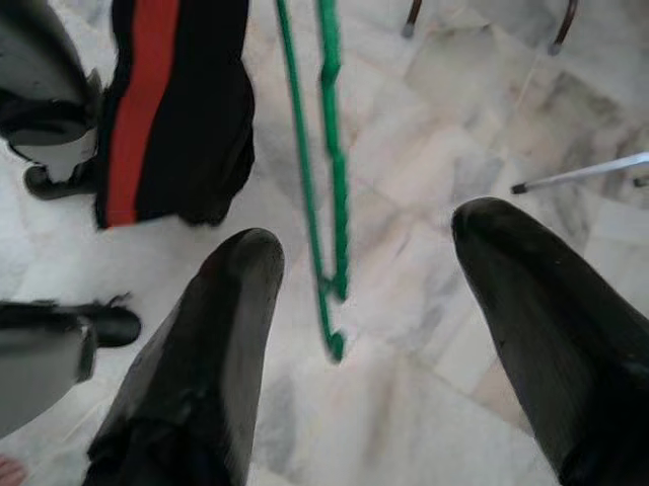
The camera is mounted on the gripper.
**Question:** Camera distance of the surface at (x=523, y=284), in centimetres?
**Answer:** I'd say 7.2 centimetres.

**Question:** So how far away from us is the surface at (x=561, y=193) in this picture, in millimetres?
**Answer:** I'd say 1066 millimetres.

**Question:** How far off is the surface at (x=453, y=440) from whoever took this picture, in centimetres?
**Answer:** Roughly 87.3 centimetres.

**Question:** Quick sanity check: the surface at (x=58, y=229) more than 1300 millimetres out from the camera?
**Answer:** No.

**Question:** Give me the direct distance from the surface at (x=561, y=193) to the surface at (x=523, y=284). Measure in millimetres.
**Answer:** Looks like 1158 millimetres.

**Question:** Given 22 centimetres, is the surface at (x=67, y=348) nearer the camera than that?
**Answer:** No.

